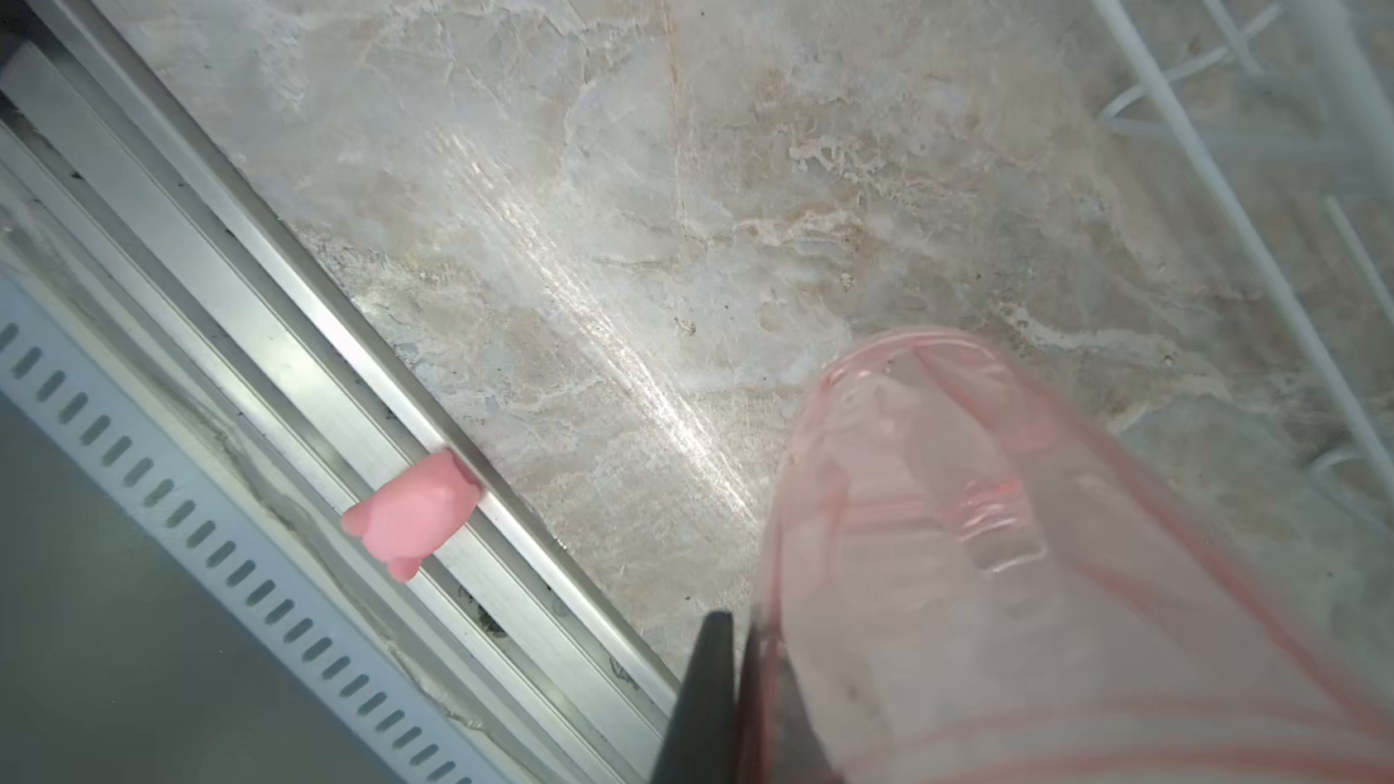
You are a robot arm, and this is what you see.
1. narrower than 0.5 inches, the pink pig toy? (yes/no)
No.
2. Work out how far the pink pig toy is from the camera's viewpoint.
7.9 inches.
